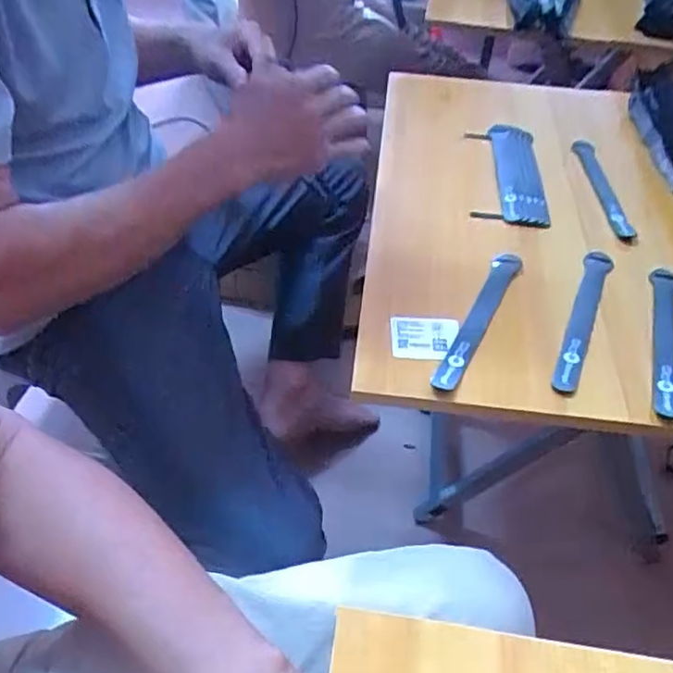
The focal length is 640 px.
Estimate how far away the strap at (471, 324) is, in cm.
56.0
